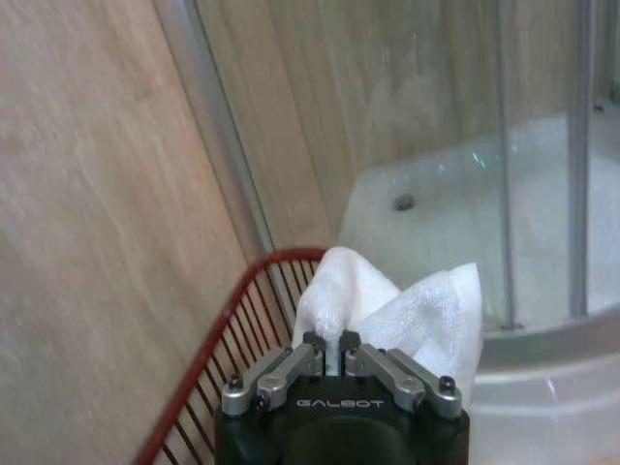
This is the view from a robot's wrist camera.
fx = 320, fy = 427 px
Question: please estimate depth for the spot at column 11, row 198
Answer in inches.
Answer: About 9.7 in from the camera.

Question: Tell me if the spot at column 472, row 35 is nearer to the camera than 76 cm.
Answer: yes

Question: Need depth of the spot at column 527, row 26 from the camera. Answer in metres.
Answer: Roughly 0.328 m from the viewpoint.

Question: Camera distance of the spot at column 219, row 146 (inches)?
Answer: I'd estimate 17.5 in.

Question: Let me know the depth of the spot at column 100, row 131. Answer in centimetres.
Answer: Roughly 31.6 cm.

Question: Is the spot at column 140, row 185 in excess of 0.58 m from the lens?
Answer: no

